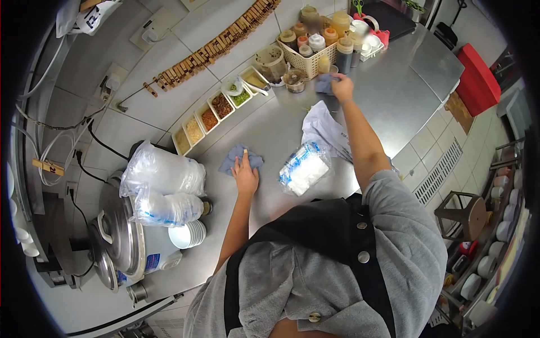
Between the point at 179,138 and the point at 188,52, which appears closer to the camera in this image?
the point at 188,52

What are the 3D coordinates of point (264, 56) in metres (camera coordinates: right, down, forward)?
(-0.035, -0.418, 0.543)

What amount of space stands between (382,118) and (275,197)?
0.48 metres

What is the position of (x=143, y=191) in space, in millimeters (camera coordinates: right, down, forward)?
(-337, 58, 354)

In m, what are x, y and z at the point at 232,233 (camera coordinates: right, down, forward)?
(-0.113, 0.176, 0.442)

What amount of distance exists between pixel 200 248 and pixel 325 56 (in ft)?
2.88

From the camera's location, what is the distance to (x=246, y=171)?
55.3cm

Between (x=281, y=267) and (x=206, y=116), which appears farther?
(x=206, y=116)

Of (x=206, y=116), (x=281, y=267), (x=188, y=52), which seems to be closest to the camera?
(x=281, y=267)

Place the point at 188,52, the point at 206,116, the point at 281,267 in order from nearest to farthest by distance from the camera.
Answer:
the point at 281,267, the point at 188,52, the point at 206,116

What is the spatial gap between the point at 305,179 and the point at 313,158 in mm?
72

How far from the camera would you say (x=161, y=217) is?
385 mm

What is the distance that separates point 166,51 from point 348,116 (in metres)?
0.54

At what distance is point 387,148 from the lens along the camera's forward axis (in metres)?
0.50

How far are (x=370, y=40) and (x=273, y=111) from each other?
52.1cm

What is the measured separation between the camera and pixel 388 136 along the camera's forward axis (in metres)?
0.51

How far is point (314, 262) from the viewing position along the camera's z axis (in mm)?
186

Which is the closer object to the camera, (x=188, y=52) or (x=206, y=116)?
(x=188, y=52)

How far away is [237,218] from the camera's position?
18.47 inches

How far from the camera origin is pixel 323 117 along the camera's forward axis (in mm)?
520

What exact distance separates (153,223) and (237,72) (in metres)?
0.58

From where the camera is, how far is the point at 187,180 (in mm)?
537

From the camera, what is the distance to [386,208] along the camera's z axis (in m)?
0.21
